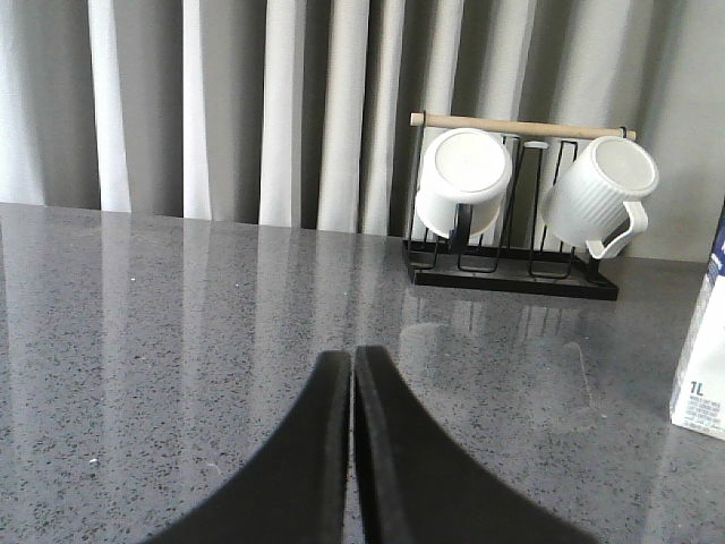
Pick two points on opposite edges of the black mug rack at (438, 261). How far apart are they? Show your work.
Physical size: about 18.6 cm
Opposite edges: (507, 290), (521, 122)
Apparent size = sqrt((521 - 507)^2 + (290 - 122)^2) = 169 px
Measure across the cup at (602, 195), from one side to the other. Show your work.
Physical size: about 9.6 cm
Opposite edges: (570, 167), (642, 230)
Apparent size = sqrt((642 - 570)^2 + (230 - 167)^2) = 96 px
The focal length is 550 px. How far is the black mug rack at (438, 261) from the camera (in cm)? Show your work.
Depth = focal length * physical size / apparent size = 550 * 18.6 / 169 = 60.5 cm
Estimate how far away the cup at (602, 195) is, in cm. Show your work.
Depth = focal length * physical size / apparent size = 550 * 9.6 / 96 = 55.0 cm
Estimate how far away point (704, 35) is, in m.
0.720
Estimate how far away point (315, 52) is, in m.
0.751
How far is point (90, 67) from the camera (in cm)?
78.2
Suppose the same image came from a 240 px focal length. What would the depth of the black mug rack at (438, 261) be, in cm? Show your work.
Depth = focal length * physical size / apparent size = 240 * 18.6 / 169 = 26.4 cm
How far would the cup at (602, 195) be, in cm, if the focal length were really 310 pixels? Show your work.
Depth = focal length * physical size / apparent size = 310 * 9.6 / 96 = 31.0 cm
